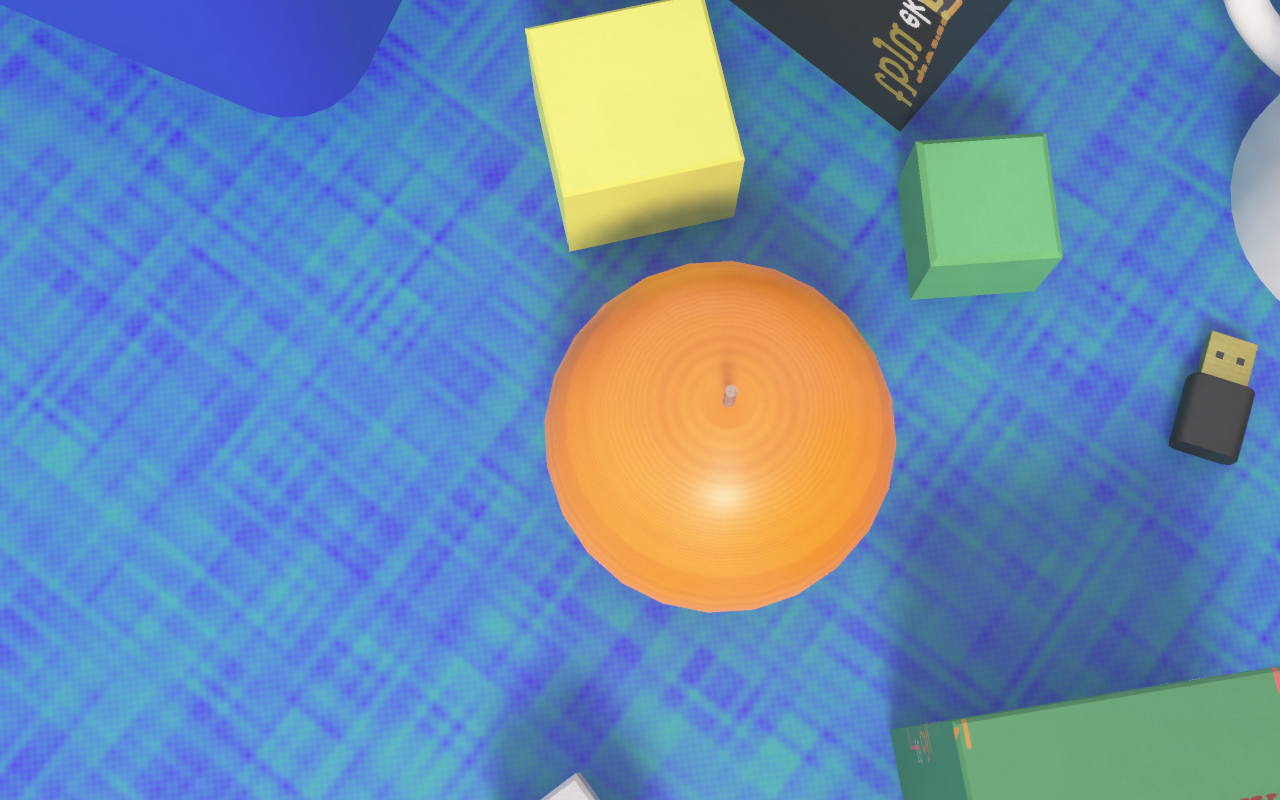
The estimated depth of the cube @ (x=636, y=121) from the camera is 386 millimetres.
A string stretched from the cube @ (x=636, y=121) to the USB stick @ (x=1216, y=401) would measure 158 millimetres.
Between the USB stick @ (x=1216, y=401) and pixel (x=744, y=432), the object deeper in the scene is the USB stick @ (x=1216, y=401).
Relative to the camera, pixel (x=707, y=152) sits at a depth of 384 millimetres.
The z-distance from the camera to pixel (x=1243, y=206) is 419 millimetres.
